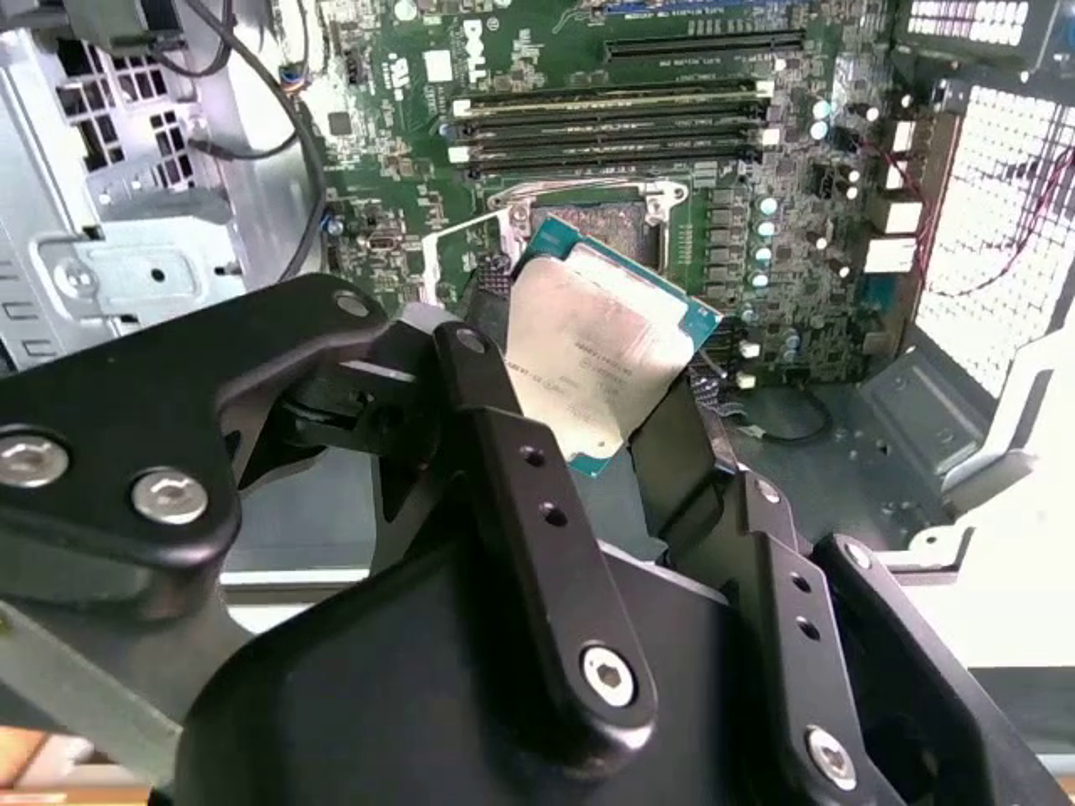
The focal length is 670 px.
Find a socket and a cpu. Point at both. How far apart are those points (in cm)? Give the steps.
Socket: at (588, 204), depth ≈ 34.5 cm
Cpu: at (595, 361), depth ≈ 14.7 cm
Offset across the image ≈ 9.4 cm
Depth offset = 34.5 − 14.7 = 19.8 cm
Total distance = √(offset across the image² + depth offset²) = √(9.4² + 19.8²) = 21.9 cm
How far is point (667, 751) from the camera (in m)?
0.066
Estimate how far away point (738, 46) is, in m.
0.305
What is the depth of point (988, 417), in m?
0.274
